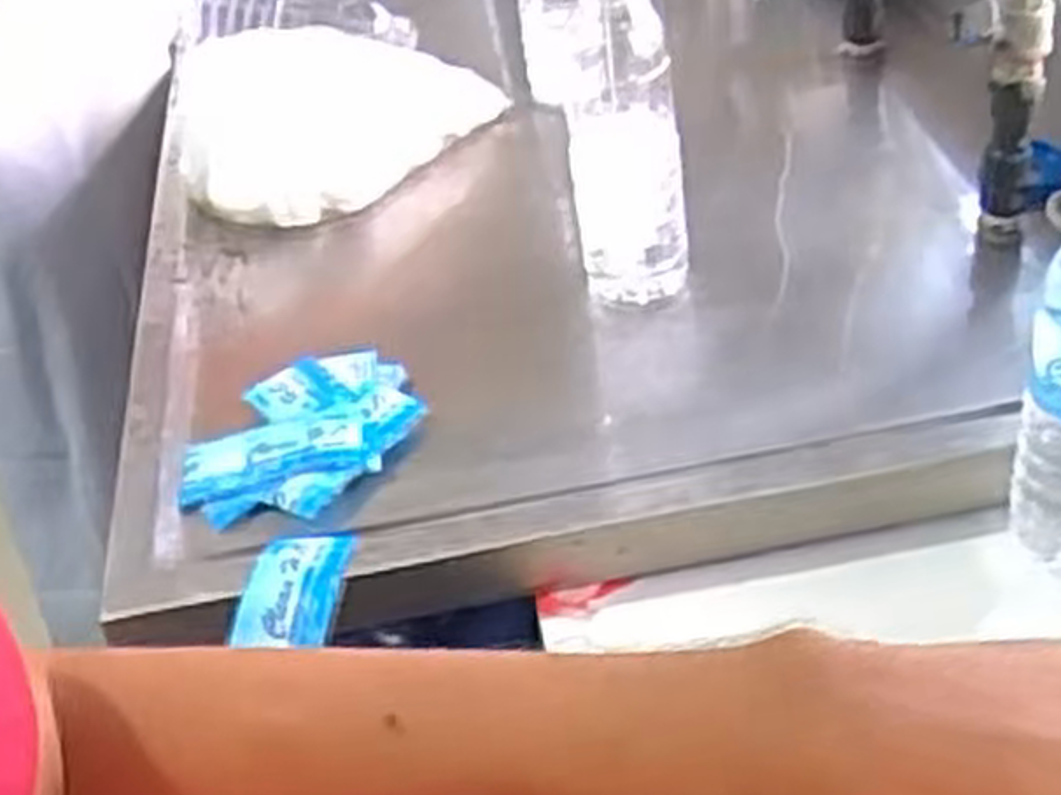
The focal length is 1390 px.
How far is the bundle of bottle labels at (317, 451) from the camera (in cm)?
76.3
